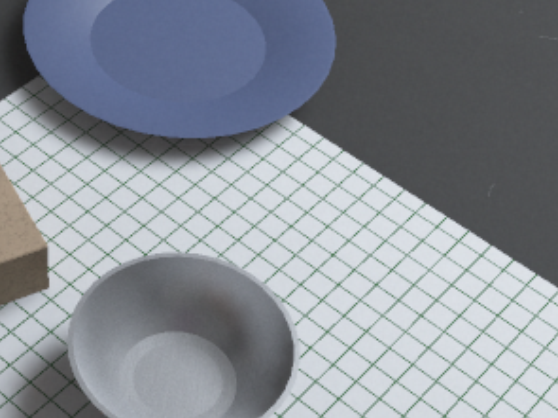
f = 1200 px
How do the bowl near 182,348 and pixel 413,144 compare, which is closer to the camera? the bowl near 182,348
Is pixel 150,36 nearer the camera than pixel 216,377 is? nope
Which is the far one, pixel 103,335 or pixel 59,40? pixel 59,40
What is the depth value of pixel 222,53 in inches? approximately 32 inches
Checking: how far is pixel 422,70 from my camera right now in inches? approximately 33 inches
